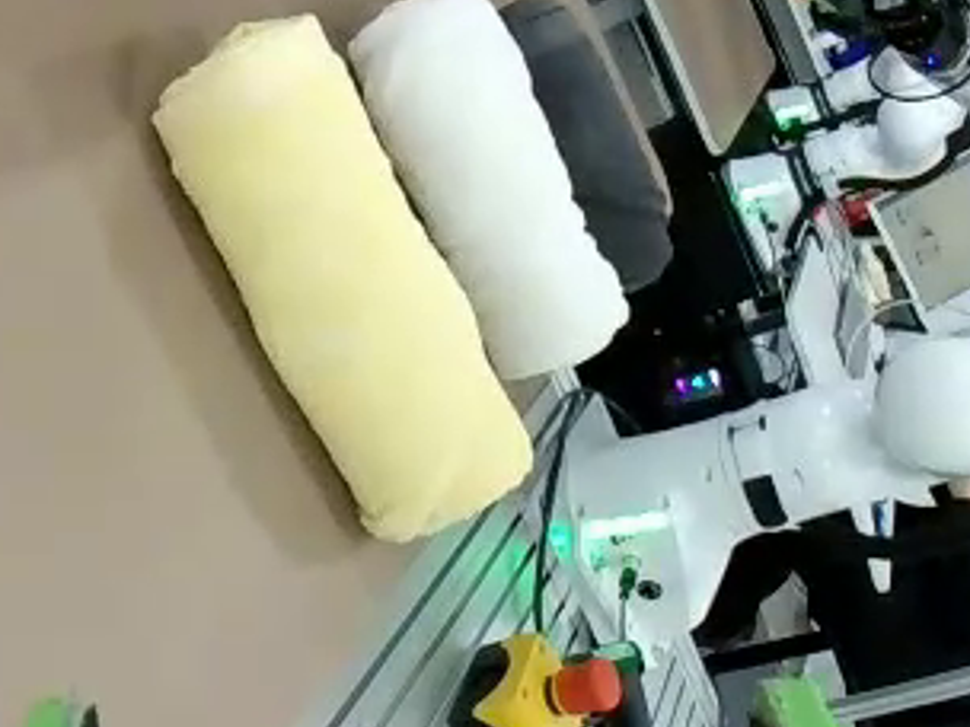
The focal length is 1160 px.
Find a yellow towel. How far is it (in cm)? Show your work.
Position in the image: (365, 323)
Edge pixels: (220, 46), (465, 515)
Apparent size = sqrt((465 - 220)**2 + (515 - 46)**2) = 529 px
Physical size ~ 20.7 cm
Distance from the camera = focal length * physical size / apparent size = 1160 * 20.7 / 529 = 45.4 cm
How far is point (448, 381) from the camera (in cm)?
45.5
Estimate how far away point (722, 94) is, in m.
2.114
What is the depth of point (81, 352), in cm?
38.1
